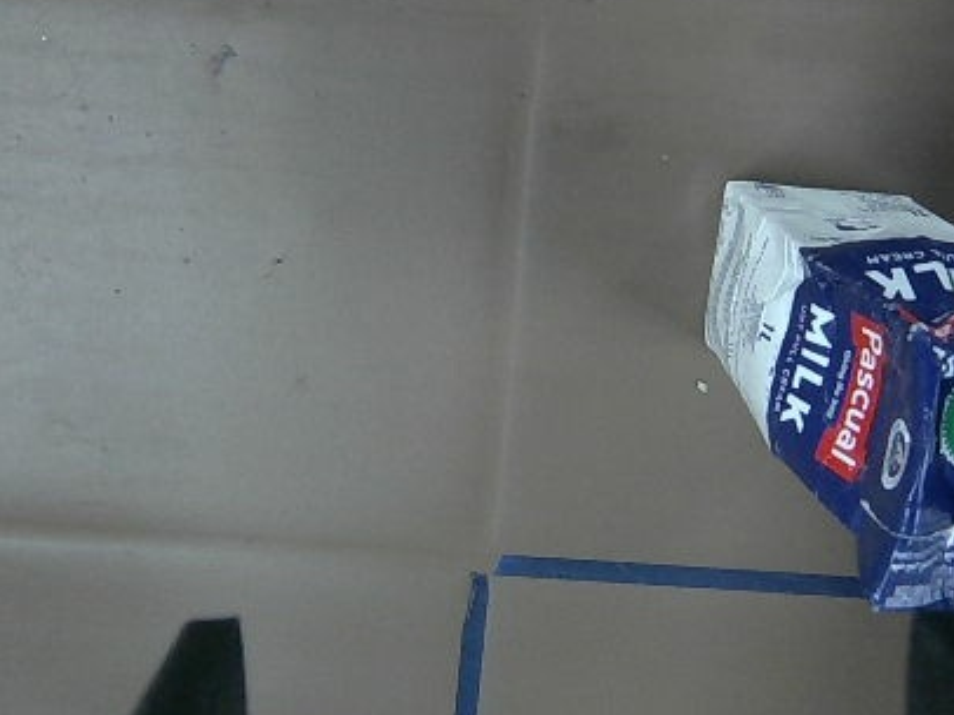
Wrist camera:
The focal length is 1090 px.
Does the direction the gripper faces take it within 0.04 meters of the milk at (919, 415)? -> No.
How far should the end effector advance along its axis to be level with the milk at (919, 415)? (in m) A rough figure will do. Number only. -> 0.10
